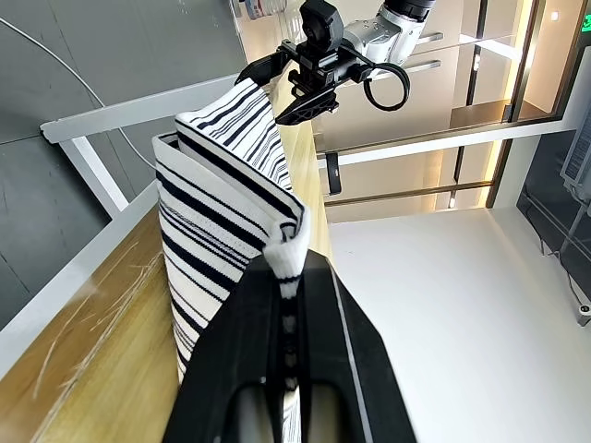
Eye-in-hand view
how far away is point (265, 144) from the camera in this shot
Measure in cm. 24.7 cm
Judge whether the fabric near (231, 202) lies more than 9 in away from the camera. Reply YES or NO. NO
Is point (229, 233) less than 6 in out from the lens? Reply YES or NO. YES
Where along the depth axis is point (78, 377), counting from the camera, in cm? 9.9 cm
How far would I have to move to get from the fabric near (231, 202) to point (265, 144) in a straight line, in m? 0.147 m
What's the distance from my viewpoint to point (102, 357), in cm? 10.7 cm
